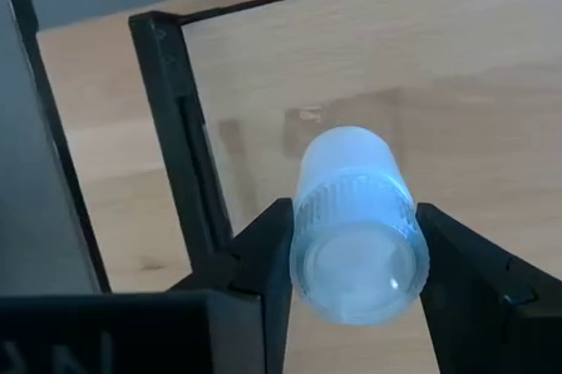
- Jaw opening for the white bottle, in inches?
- 1.0 in
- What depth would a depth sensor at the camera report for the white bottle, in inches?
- 3.3 in
